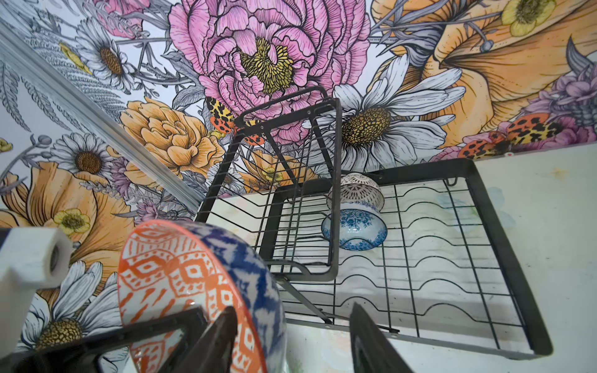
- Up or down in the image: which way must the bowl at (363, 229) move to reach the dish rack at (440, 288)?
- Down
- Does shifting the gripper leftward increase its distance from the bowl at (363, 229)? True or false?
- True
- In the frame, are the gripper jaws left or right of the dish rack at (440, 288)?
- Left
